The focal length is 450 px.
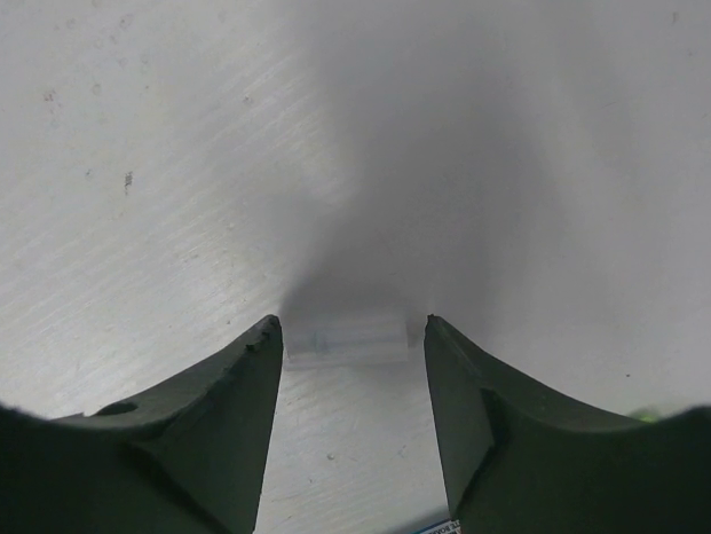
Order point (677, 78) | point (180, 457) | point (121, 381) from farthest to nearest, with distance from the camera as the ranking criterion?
point (121, 381) → point (677, 78) → point (180, 457)

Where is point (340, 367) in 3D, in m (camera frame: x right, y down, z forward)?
(-0.005, 0.035, 0.156)

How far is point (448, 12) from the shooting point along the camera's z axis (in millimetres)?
129

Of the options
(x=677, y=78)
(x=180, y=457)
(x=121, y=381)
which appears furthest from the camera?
(x=121, y=381)

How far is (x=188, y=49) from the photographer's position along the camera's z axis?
136 millimetres

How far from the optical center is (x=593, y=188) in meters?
0.137

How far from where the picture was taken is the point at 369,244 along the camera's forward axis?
0.145 metres

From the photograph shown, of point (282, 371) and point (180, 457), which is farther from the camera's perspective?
point (282, 371)

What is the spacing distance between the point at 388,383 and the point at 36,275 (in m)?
0.130

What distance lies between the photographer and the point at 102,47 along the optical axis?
13.7 centimetres

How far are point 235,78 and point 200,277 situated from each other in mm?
65

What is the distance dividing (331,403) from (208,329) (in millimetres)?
51

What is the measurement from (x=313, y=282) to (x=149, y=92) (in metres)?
0.079

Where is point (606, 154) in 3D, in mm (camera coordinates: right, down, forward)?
(76, -34, 135)

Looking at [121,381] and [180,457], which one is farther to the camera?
[121,381]

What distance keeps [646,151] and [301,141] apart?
0.346 ft

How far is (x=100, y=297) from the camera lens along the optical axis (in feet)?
0.511

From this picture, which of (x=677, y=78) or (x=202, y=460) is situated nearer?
(x=202, y=460)

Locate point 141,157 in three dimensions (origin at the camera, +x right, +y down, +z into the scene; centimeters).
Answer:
(-6.9, -3.5, 14.4)

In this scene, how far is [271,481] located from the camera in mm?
168

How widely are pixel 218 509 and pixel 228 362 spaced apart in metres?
0.030

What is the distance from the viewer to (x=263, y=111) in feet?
0.454

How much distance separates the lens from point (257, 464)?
0.110 metres
